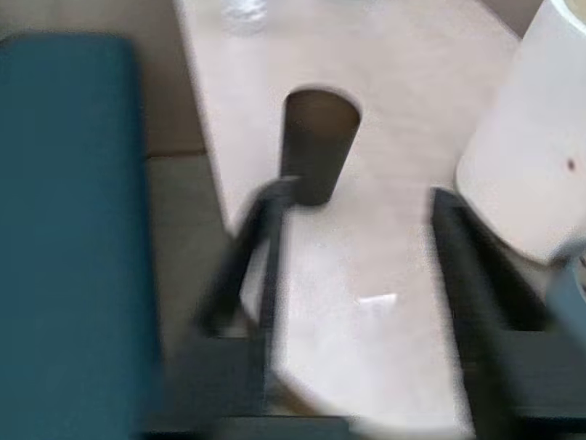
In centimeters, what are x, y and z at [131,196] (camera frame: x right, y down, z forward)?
(-30.0, -4.6, 89.7)

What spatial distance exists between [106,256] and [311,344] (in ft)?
1.644

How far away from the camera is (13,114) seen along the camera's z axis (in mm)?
1002

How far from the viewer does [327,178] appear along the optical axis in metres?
0.493

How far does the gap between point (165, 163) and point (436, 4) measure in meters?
1.050

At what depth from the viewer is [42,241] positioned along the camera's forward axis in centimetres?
79.9

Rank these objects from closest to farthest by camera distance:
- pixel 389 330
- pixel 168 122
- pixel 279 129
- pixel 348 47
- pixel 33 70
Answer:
1. pixel 389 330
2. pixel 279 129
3. pixel 348 47
4. pixel 33 70
5. pixel 168 122

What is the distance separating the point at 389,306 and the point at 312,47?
506 mm

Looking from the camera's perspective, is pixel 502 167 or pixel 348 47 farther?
pixel 348 47

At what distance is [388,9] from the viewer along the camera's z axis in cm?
94.6

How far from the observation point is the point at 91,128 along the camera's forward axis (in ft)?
3.292

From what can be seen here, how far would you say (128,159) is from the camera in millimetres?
962

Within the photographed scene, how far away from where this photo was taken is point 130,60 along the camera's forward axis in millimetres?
1224

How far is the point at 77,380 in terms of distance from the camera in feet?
2.151

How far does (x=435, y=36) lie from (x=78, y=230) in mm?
743

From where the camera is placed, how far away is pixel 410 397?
39.7 cm

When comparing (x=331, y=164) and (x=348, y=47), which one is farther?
(x=348, y=47)

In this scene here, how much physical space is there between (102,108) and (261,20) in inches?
17.93

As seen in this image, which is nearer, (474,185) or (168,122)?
(474,185)

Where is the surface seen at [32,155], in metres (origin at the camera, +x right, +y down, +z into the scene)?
(-0.502, -0.125, 0.930)

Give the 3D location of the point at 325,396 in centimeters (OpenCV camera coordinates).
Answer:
(2.7, 14.4, 38.7)

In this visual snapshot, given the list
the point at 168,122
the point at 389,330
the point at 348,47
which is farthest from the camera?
the point at 168,122

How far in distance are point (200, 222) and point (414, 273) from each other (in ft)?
3.660
